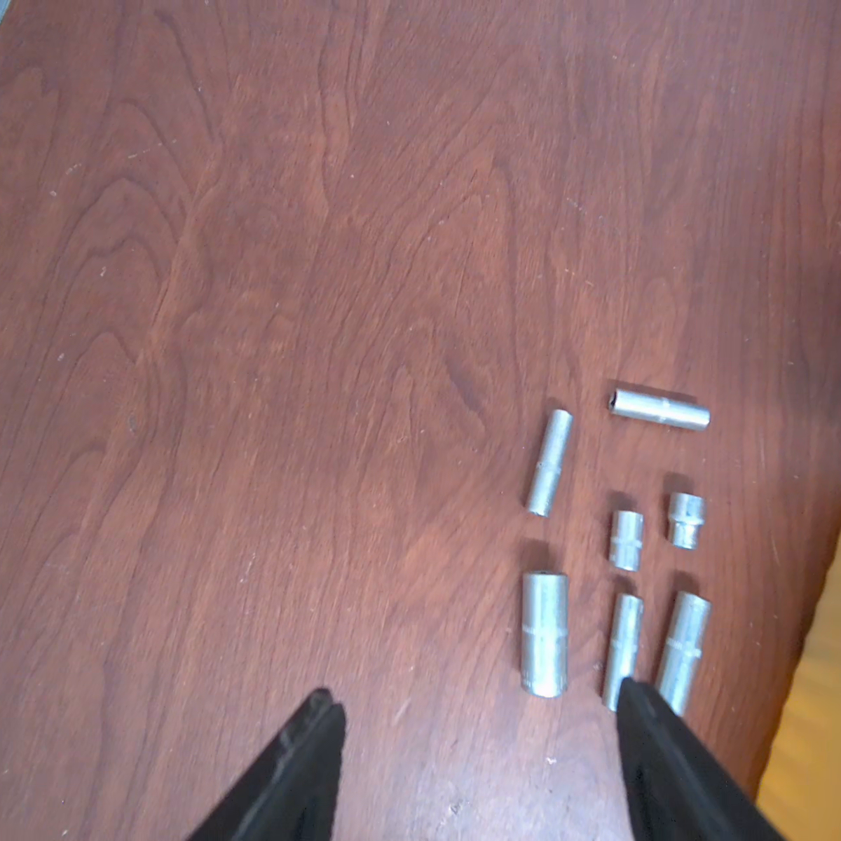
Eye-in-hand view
Prompt: With pixel x growing to the right, is the x of the grey metal socket at x=558, y=425 minus the x of the short socket at x=685, y=506 negative or positive?
Response: Negative

Prompt: Which object has less sideways clearance from the picture's left border, the grey metal socket at x=558, y=425 or the short socket at x=685, y=506?
Response: The grey metal socket

Prompt: Scanning the photo from top to bottom, do you reach the grey metal socket at x=558, y=425 after the long socket at x=628, y=605?
Response: No

